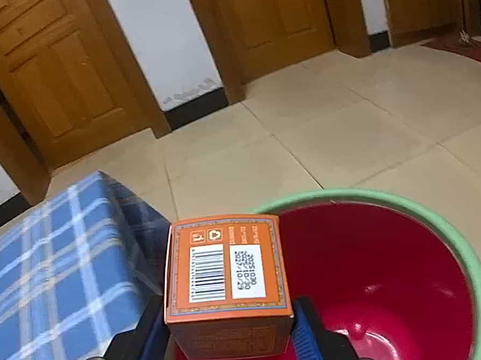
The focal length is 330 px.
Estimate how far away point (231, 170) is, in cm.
133.0
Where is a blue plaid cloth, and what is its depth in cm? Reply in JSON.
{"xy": [73, 275], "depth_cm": 29.5}
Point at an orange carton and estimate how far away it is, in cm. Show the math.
Position in the image: (226, 284)
Opposite edges: (164, 291), (286, 282)
Size in the image = √((286 − 164)² + (291 − 282)²) = 122 px
Actual size ≈ 4.3 cm
Depth = focal length × actual size / size in the image = 330 × 4.3 / 122 = 11.6 cm
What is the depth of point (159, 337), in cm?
10.0
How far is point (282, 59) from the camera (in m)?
1.918
